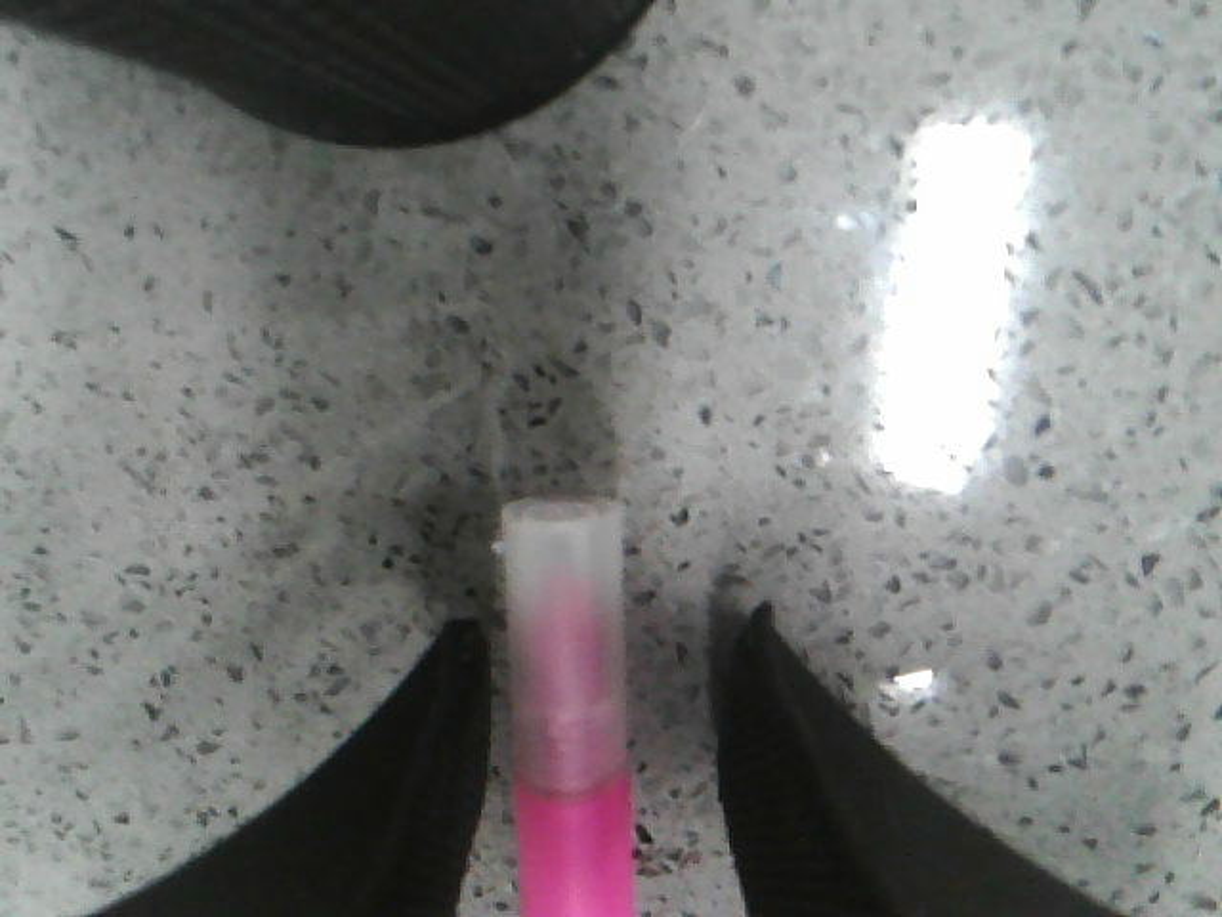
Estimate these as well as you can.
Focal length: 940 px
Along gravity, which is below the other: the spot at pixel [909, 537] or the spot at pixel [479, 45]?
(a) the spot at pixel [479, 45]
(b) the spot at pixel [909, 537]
b
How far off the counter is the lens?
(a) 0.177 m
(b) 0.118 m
b
